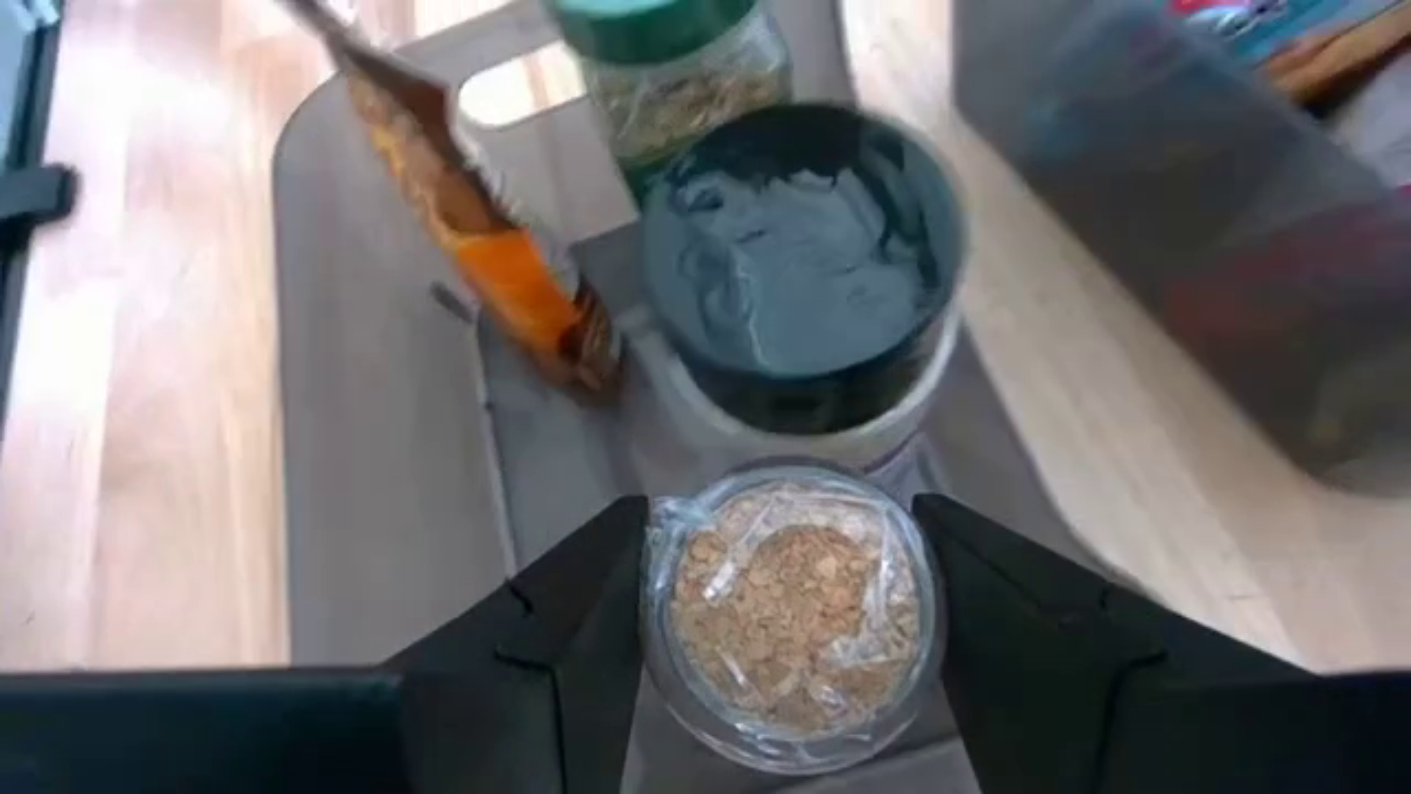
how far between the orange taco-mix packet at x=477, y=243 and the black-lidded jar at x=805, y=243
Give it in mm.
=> 75 mm
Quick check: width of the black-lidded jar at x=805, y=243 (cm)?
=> 4 cm
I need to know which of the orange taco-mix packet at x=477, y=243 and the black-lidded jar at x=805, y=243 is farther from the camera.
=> the orange taco-mix packet
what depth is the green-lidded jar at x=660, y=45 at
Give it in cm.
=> 13 cm
